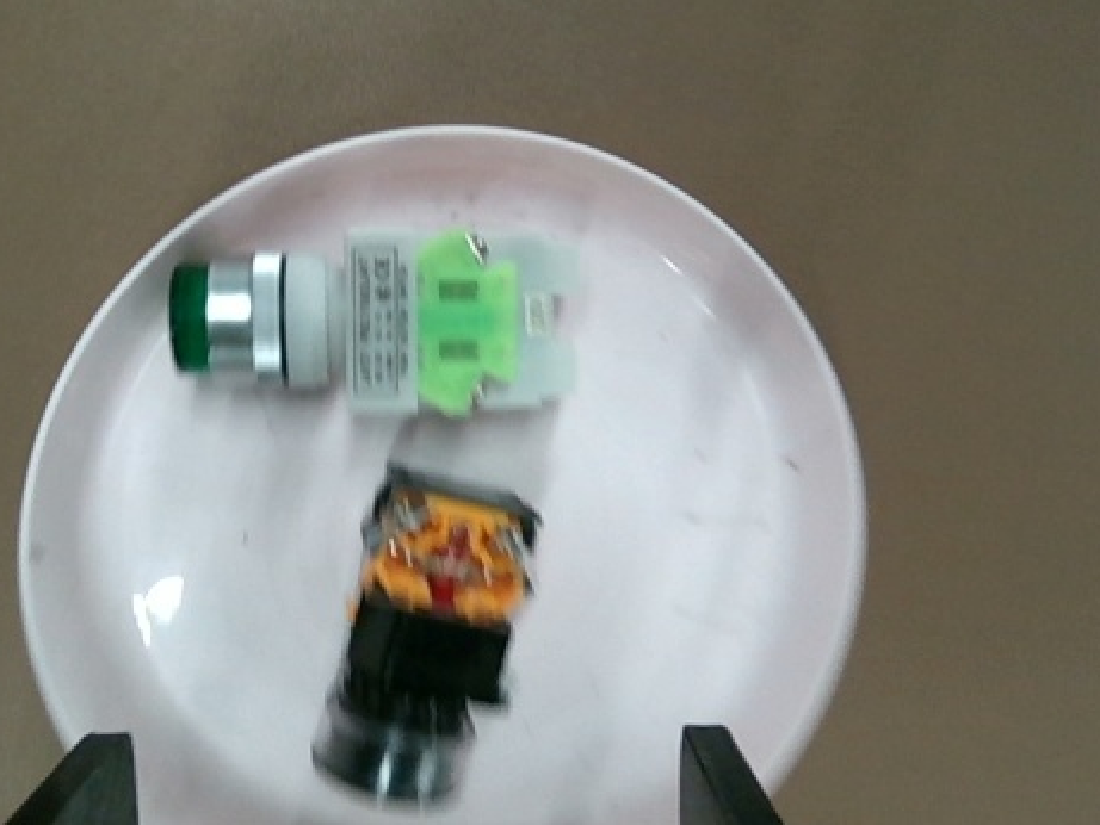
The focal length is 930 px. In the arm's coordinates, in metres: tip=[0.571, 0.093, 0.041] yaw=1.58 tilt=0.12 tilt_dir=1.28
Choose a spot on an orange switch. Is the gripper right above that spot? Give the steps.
Orange switch: at (430, 630)
Where the gripper would land: (407, 681)
Error right in the image ≈ 0.005 m
Error up in the image ≈ 0.011 m
Image right, in the arm's axes = (cos(yaw), sin(yaw)) = (cos(1.58), sin(1.58)) = (-0.009, 1.000)
Image up, in the arm's axes = (-sin(yaw), cos(yaw)) = (-1.000, -0.009)
Move = error right × image right + error up × image up = 0.005 × (-0.009, 1.000) + 0.011 × (-1.000, -0.009) = (-0.011, 0.005) m
Goal = tip + move = (0.571, 0.093) + (-0.011, 0.005) = (0.560, 0.098) m
Length of the move = √((-0.011)² + 0.005²) = 0.012 m
Lined up (within 0.02 m)? 0.012 < 0.02, so yes
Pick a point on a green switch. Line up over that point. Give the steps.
Green switch: at (371, 320)
Where the gripper would land: (407, 681)
Error right in the image ≈ -0.005 m
Error up in the image ≈ 0.075 m
Image right, in the arm's axes = (cos(yaw), sin(yaw)) = (cos(1.58), sin(1.58)) = (-0.009, 1.000)
Image up, in the arm's axes = (-sin(yaw), cos(yaw)) = (-1.000, -0.009)
Move = error right × image right + error up × image up = -0.005 × (-0.009, 1.000) + 0.075 × (-1.000, -0.009) = (-0.075, -0.006) m
Goal = tip + move = (0.571, 0.093) + (-0.075, -0.006) = (0.496, 0.087) m
Length of the move = √((-0.075)² + (-0.006)²) = 0.075 m
Already lined up (within 0.02 m)? 0.075 ≥ 0.02, so no
